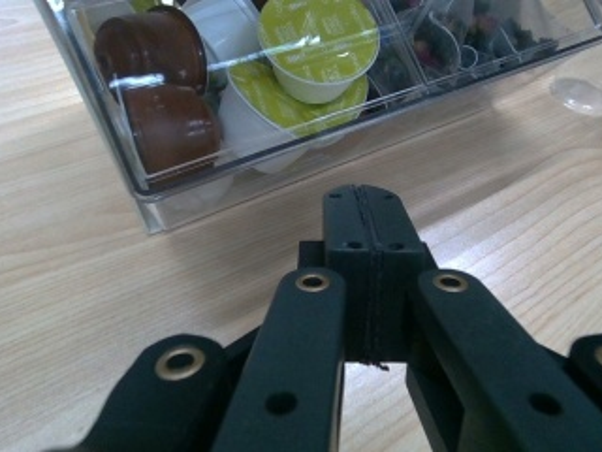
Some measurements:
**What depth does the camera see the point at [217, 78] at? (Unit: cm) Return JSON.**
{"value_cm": 20.1}

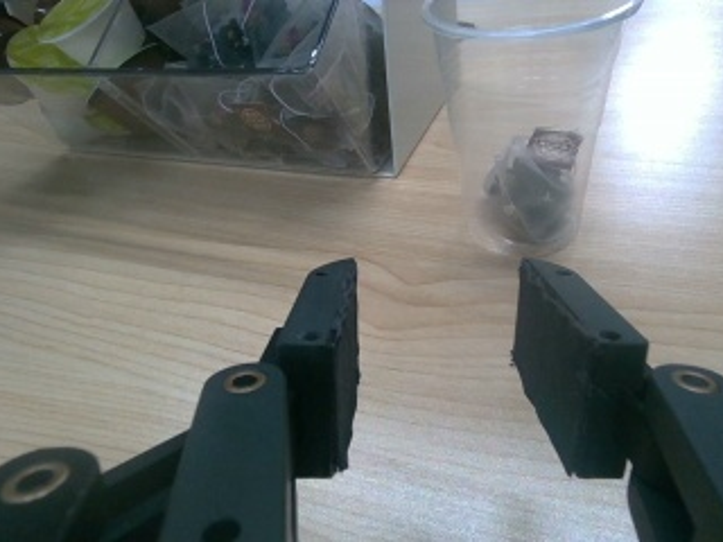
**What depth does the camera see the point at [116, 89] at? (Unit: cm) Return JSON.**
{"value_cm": 25.1}

